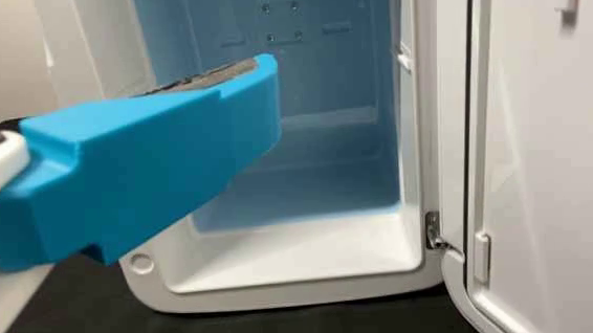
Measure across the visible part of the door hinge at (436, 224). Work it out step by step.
Actual span ≈ 2.9 cm
Edges: (435, 210), (438, 249)
Span in the image = sqrt((438 - 435)^2 + (249 - 210)^2) = 39 px
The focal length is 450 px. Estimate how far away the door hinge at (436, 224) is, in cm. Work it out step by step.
Distance = focal length * actual span / span in the image = 450 * 2.9 / 39 = 33.5 cm
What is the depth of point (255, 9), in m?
0.466
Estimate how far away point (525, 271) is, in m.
0.278
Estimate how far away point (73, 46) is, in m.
0.299
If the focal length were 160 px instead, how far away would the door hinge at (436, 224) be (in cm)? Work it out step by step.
Distance = focal length * actual span / span in the image = 160 * 2.9 / 39 = 11.9 cm
